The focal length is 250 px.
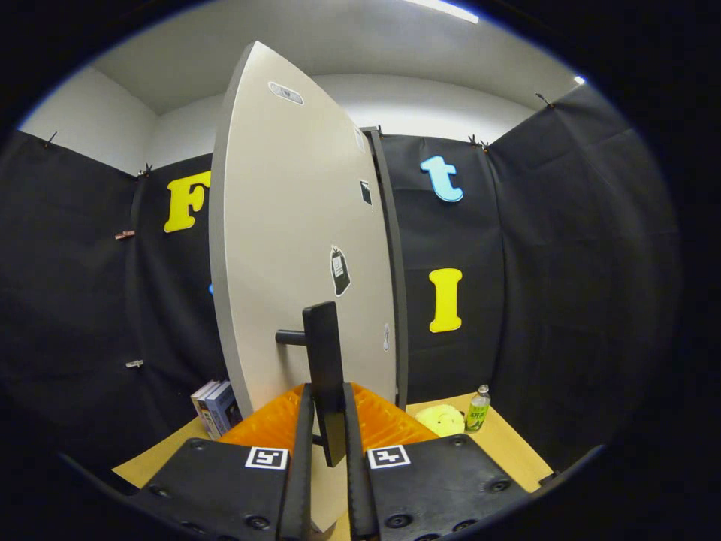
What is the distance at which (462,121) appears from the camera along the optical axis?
1141mm

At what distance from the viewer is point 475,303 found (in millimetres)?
1042

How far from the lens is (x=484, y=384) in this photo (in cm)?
103.6

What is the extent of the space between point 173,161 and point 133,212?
38.2 cm

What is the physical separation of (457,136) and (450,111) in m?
0.262

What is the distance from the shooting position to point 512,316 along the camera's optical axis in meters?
0.995

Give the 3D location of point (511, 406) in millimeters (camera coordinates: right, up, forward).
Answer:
(792, -747, 871)

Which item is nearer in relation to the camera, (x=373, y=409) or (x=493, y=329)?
(x=373, y=409)

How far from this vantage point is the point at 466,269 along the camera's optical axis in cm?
104.3

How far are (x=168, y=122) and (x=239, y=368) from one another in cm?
181.6

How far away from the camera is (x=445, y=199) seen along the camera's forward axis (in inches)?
41.17

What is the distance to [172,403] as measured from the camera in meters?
0.760

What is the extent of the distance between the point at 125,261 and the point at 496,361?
1937 mm

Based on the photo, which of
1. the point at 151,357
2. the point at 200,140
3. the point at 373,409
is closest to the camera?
the point at 373,409

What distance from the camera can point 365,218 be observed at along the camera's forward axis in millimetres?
341

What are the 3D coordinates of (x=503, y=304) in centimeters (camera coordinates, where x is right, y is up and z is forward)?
(70.6, -18.0, 105.2)

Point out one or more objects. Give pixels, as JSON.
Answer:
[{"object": "black door handle", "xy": [324, 369]}, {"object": "tan floor", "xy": [511, 443]}]

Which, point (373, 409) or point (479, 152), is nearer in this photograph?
point (373, 409)
